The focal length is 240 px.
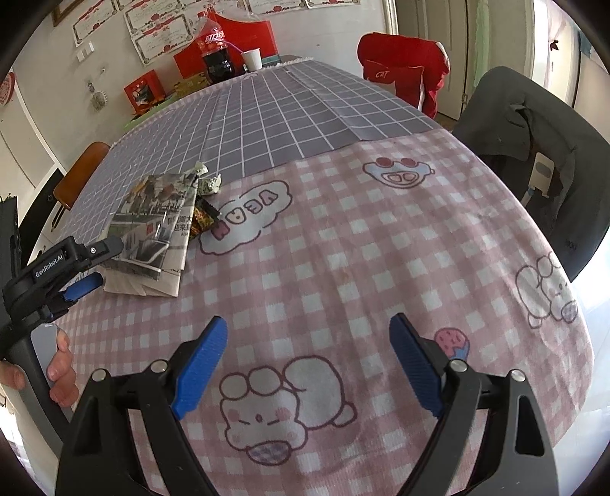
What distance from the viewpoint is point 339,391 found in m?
0.114

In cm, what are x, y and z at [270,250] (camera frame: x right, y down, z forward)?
(-2.8, -0.4, 17.7)

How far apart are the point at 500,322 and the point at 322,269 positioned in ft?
0.428

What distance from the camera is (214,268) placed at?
17.8cm

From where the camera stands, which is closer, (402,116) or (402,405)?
(402,405)

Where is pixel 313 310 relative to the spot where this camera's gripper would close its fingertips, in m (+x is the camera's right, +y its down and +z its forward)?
(0.004, -0.002, 0.015)

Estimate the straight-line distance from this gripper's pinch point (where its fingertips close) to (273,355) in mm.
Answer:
32

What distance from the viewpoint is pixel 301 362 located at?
128 millimetres

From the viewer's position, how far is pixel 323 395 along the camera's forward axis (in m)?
0.115

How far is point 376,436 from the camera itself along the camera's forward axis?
0.313 ft

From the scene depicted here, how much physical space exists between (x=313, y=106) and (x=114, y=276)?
0.356 metres

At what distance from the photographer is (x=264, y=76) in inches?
20.96

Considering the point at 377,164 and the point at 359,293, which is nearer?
the point at 359,293

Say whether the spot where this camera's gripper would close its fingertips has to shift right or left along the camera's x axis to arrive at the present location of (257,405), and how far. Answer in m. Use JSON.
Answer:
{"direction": "left", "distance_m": 0.030}

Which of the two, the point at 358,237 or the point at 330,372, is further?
the point at 358,237

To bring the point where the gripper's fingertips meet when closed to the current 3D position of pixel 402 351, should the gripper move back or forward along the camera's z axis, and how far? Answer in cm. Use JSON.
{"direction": "back", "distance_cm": 3.6}

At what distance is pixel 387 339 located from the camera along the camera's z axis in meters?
0.125

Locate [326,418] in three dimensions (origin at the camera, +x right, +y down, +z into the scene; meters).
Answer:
(0.011, 0.090, 0.107)

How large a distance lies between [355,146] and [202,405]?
0.891 feet

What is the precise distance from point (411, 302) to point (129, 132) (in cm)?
97.6

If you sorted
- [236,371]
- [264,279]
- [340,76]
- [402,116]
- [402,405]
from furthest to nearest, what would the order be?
[340,76], [402,116], [264,279], [236,371], [402,405]

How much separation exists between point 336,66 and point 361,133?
1110 mm

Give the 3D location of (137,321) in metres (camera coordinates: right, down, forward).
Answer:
(-0.151, 0.059, 0.164)

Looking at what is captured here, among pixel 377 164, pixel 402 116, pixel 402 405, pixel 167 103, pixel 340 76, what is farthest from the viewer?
pixel 167 103

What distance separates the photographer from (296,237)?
0.179 metres

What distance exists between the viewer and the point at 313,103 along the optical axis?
1.067ft

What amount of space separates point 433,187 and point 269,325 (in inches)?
6.94
